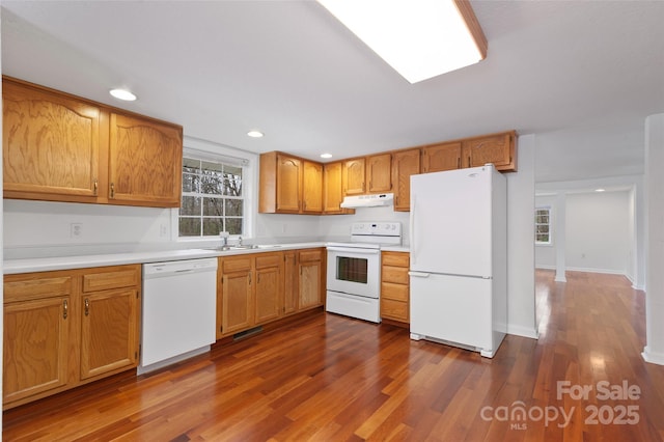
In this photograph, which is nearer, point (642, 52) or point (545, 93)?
point (642, 52)

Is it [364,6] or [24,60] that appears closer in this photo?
[364,6]

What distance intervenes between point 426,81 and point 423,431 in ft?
7.20

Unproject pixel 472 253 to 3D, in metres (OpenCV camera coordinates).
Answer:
(1.33, 0.31, 2.93)

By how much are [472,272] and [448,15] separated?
2.24m

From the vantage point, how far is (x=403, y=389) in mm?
2260

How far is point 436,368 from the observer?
102 inches

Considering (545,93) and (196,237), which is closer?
(545,93)

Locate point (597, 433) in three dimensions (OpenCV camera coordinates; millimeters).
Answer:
(1559, 1248, 1823)

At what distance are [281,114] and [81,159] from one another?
1592mm

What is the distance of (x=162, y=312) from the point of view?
2.54 meters

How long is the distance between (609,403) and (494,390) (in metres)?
0.74

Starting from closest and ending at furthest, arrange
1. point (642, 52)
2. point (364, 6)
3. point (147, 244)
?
point (364, 6)
point (642, 52)
point (147, 244)

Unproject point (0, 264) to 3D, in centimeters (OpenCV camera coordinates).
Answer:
(-134, 17, 125)

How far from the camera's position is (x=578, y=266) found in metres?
8.35

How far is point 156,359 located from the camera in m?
2.50

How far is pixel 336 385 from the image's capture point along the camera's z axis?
2.32 meters

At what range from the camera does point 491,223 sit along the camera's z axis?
9.32 feet

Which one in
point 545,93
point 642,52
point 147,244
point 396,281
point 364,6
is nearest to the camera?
point 364,6

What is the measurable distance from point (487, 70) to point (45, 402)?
11.7ft

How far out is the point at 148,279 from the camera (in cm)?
246

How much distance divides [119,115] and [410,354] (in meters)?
3.30

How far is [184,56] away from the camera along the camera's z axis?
1.81 m
